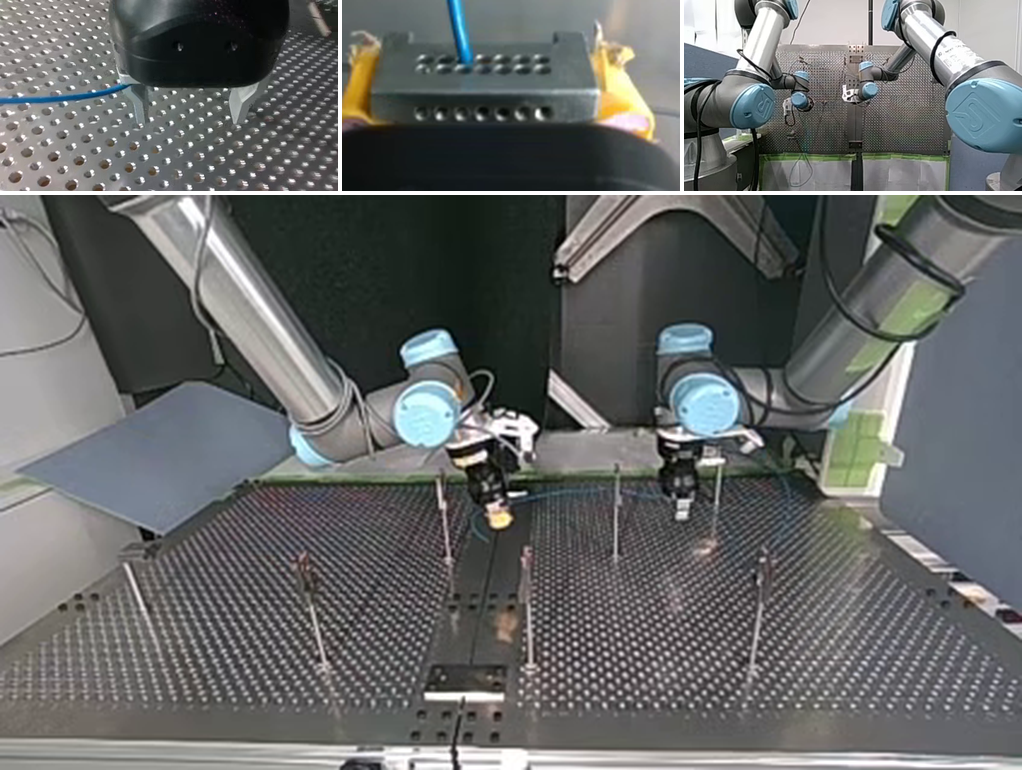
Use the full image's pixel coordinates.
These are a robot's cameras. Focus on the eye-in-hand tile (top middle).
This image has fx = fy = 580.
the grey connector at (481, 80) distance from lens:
4.8 inches
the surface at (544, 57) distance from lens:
5.2 inches
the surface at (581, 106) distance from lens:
4.8 inches
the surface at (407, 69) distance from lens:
5.0 inches
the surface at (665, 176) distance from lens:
3.4 inches
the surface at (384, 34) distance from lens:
9.5 inches
